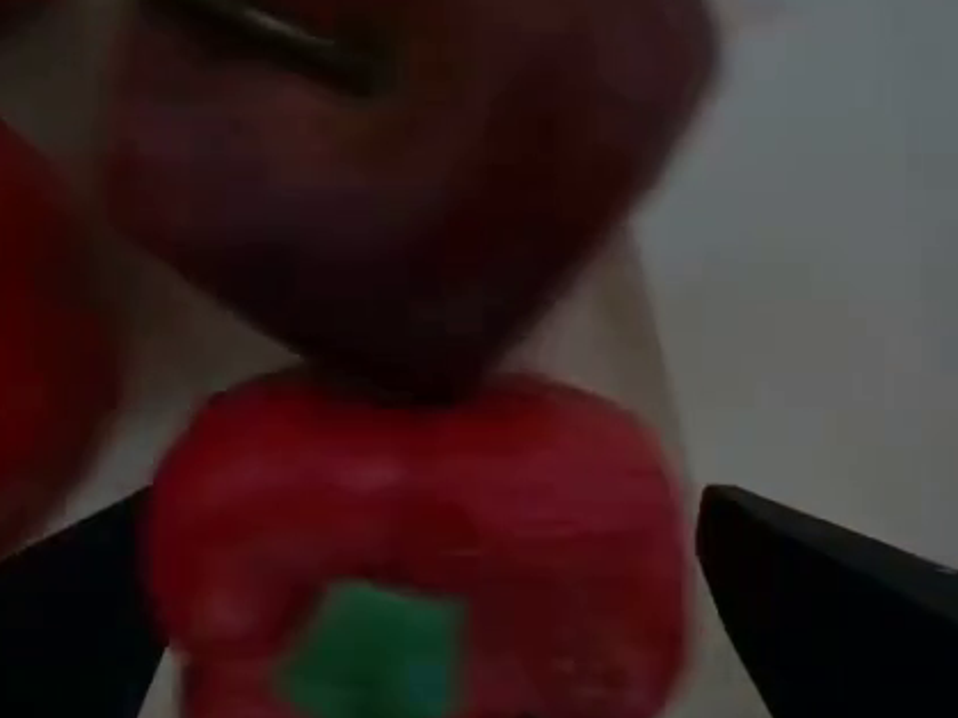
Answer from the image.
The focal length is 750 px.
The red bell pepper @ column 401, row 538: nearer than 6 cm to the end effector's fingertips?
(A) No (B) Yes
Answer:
(B) Yes
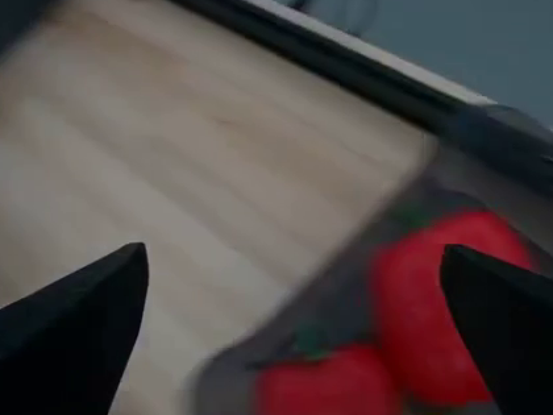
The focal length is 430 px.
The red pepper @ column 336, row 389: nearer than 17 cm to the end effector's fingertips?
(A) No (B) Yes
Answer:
(B) Yes
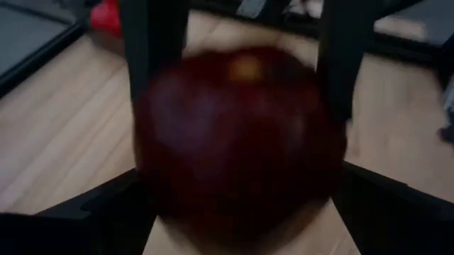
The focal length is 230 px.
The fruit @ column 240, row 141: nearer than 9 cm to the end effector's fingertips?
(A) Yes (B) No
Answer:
(A) Yes
